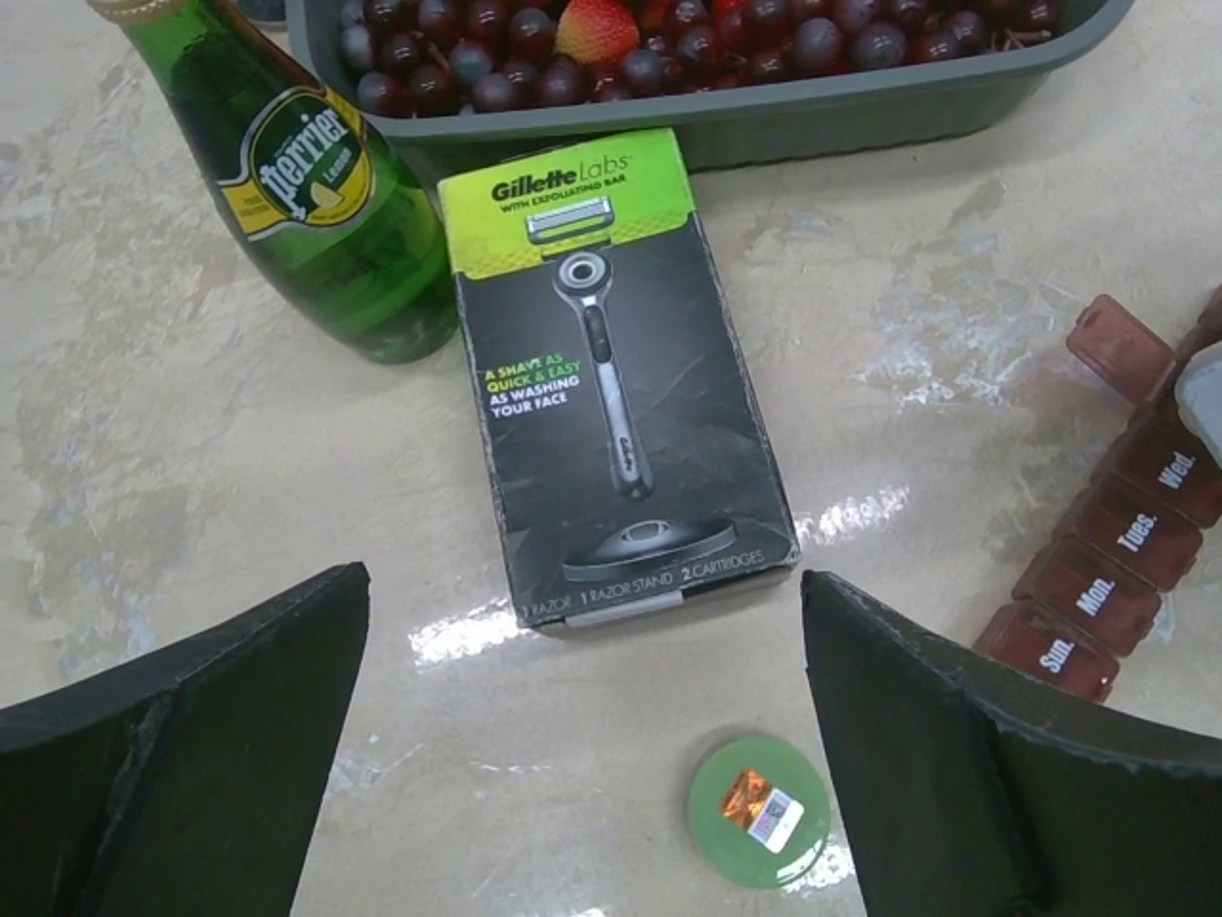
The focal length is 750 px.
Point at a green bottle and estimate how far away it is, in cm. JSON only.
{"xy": [325, 209], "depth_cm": 23.4}
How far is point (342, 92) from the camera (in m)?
0.324
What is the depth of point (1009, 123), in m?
0.340
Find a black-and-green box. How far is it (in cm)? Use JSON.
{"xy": [638, 495], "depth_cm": 25.7}
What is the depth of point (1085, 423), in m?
0.299
